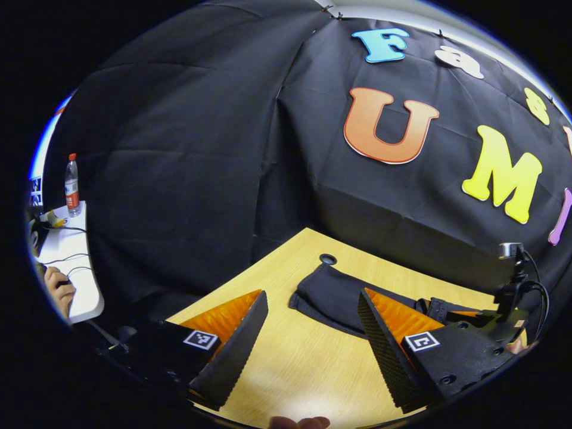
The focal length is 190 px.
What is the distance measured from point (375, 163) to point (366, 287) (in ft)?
1.360

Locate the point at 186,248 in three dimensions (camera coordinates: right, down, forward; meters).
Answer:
(-0.372, 0.135, 0.630)

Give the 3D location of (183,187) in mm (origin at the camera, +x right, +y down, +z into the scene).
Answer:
(-330, -95, 539)

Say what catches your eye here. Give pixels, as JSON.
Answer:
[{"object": "bottle", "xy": [71, 185]}]

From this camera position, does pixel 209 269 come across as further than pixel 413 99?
Yes

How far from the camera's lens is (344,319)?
11.41 inches

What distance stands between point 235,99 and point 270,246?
665 millimetres

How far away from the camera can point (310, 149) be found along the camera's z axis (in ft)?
2.030

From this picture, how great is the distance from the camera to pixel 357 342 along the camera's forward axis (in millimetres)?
248

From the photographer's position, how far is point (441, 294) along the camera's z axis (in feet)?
1.273

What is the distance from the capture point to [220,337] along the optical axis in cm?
7.7

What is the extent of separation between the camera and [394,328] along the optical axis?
0.074 meters

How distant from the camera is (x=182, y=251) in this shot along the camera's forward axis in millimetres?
622

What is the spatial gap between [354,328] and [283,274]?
0.203 meters

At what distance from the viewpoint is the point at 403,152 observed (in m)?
0.473

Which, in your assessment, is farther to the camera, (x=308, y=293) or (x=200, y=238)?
(x=200, y=238)

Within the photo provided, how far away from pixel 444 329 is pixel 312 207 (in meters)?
0.639
